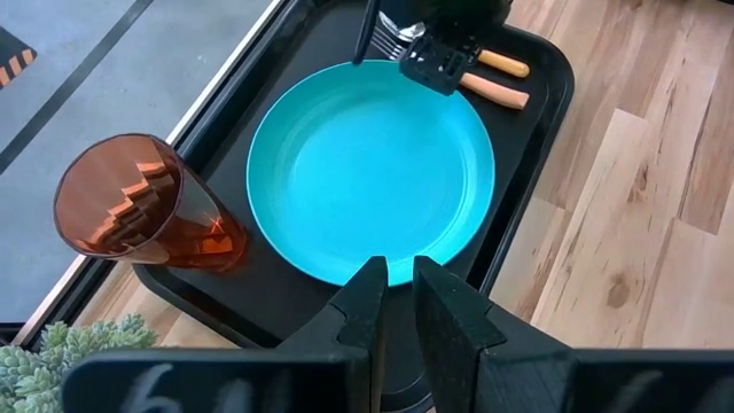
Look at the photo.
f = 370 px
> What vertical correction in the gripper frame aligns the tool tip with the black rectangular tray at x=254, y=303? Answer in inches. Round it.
Down 6 in
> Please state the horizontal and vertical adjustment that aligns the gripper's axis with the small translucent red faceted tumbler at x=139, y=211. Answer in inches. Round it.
Left 8 in, down 2 in
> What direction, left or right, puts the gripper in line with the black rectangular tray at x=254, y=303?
Left
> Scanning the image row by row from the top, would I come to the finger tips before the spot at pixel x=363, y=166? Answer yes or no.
No
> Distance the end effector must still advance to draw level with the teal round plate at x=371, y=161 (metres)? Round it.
0.31 m
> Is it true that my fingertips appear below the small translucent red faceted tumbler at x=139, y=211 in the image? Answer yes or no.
Yes
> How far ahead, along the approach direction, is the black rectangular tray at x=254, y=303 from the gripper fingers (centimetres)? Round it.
22 cm
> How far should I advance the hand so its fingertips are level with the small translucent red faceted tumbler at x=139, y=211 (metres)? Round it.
0.19 m
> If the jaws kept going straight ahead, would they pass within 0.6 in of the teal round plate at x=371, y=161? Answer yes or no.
No
